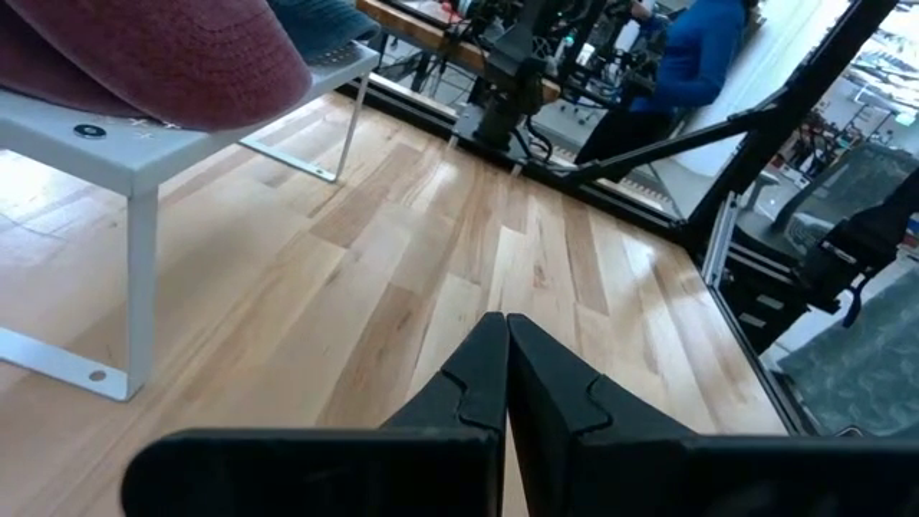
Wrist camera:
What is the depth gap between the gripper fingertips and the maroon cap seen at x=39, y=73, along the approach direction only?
Approx. 81 mm

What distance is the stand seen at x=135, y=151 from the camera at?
Approx. 166 mm

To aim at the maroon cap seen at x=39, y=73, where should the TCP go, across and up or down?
162 mm to the left; 63 mm up

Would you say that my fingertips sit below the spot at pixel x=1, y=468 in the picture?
No

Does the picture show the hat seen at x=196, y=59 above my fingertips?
Yes

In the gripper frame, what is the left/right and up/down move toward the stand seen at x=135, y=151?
128 mm to the left; 37 mm up

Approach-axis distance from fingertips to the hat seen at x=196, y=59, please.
Approx. 105 mm

